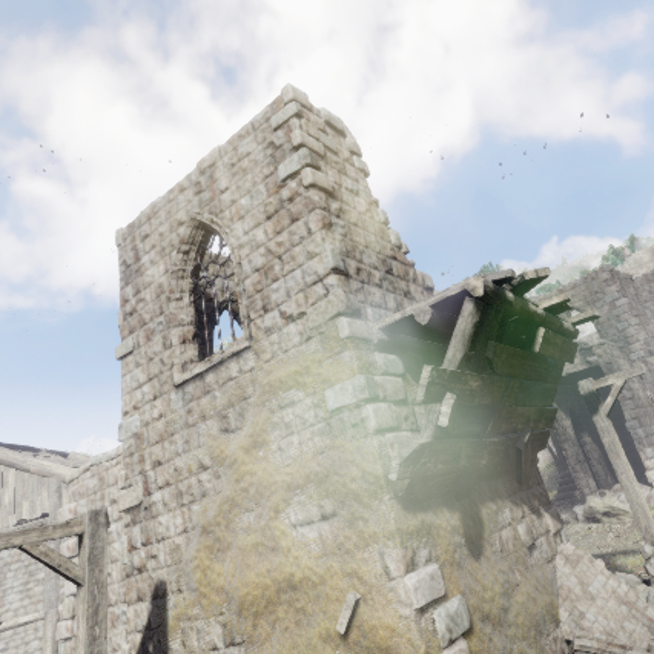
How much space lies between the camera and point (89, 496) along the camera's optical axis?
538 inches

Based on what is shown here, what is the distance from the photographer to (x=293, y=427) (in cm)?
771

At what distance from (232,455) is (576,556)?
689cm

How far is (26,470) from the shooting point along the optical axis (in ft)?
66.9

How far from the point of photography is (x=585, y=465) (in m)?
23.1

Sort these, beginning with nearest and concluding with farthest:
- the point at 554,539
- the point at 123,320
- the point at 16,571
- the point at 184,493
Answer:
the point at 184,493 < the point at 554,539 < the point at 123,320 < the point at 16,571

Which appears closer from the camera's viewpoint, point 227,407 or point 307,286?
point 307,286

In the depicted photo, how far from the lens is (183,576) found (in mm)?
8823

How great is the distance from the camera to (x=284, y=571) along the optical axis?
7428 millimetres

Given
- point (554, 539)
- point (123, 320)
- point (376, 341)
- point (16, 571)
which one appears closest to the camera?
point (376, 341)

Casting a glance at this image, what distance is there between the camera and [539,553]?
9169mm

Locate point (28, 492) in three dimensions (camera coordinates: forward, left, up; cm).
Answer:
(2027, 1090, -591)

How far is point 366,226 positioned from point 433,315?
9.07 ft

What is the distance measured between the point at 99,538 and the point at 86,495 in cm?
673

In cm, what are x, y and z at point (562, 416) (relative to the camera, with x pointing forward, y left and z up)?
(2371, -1157, -432)

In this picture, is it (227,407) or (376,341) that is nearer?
(376,341)

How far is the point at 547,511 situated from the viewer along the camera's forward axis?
1019 cm

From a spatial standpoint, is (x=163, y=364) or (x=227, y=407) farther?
(x=163, y=364)

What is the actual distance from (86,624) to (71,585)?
6.99 m

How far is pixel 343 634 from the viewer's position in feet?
21.9

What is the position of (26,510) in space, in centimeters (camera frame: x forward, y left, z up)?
(2002, 1077, -648)

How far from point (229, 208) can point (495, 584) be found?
308 inches

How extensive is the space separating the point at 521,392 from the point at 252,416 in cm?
474
